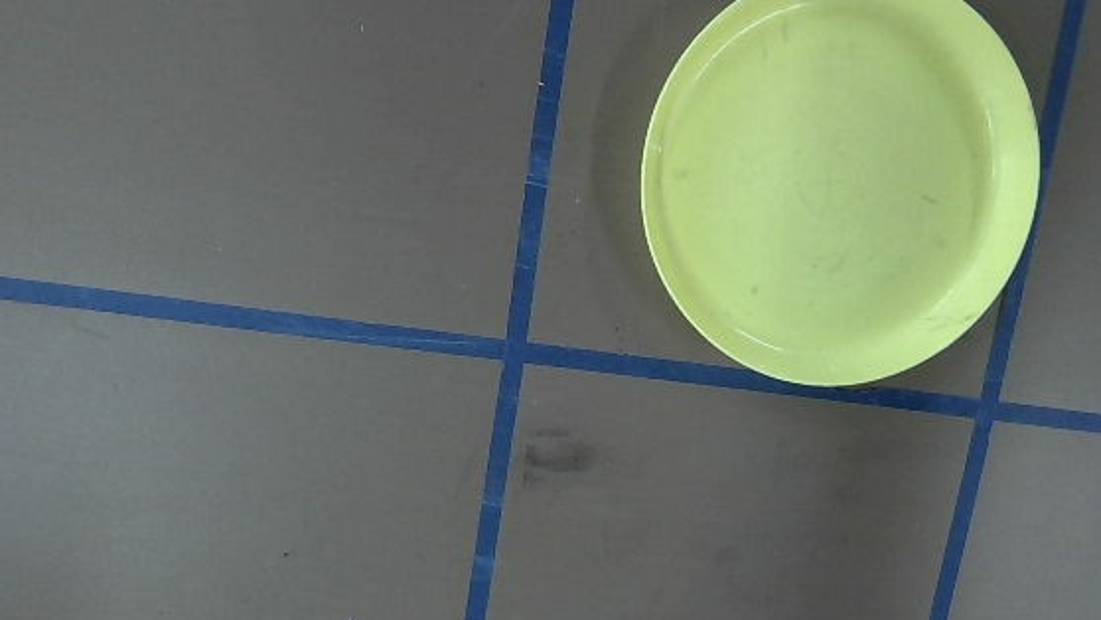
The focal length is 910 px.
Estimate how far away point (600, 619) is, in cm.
45.0
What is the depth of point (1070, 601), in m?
0.478
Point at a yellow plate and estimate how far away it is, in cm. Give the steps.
Position in the image: (839, 174)
Endpoints: (642, 174), (1036, 174)
Size in the image = 1036 - 642 = 394 px
Physical size ~ 18.3 cm
Depth = focal length * physical size / size in the image = 910 * 18.3 / 394 = 42.3 cm
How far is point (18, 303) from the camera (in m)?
0.394
